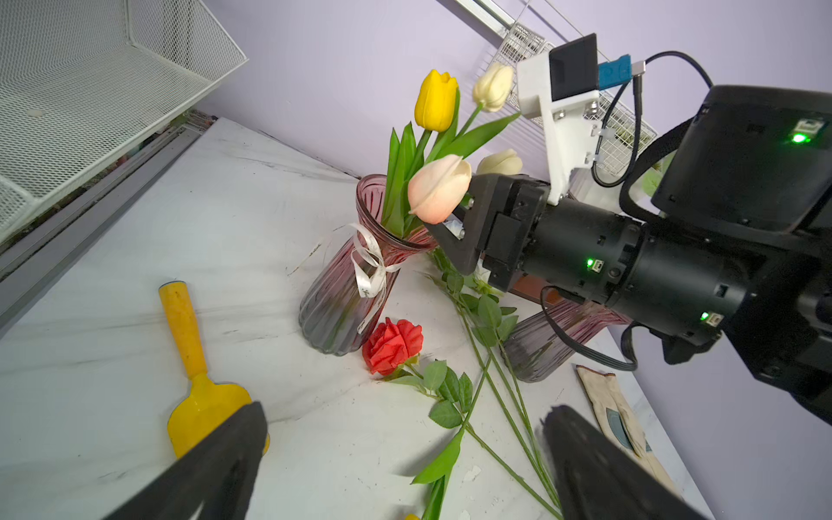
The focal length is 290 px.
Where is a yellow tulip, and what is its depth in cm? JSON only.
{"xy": [437, 94], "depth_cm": 24.4}
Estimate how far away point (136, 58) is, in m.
0.370
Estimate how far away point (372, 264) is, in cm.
29.8
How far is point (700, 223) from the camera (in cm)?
14.2
